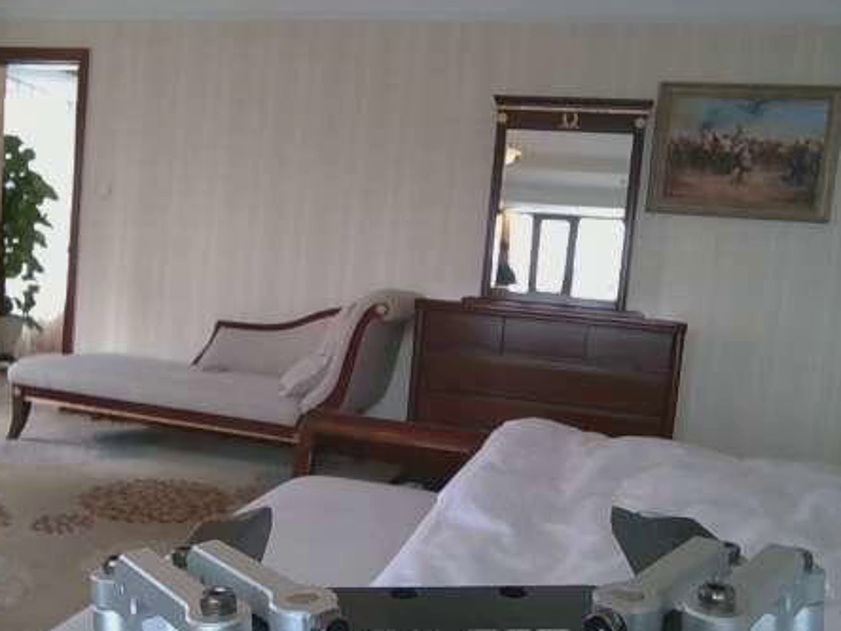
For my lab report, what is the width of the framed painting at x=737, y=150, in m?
about 0.784 m
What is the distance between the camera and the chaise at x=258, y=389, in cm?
about 330.9 cm
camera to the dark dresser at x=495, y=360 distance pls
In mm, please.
about 3227 mm
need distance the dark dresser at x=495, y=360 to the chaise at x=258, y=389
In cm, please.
about 104.7 cm
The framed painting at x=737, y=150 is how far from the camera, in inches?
about 132.5 in
